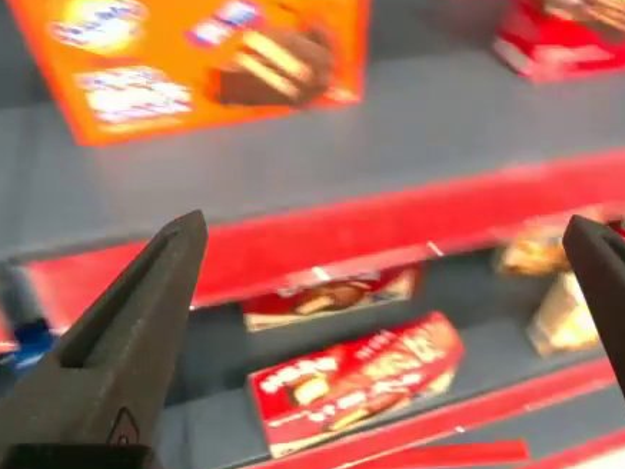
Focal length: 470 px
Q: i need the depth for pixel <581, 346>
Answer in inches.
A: 26.1 inches
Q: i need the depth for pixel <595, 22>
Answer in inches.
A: 12.9 inches
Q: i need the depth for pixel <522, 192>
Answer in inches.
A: 11.7 inches
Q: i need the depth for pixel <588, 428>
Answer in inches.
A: 25.3 inches
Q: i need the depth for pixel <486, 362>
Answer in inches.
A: 25.9 inches
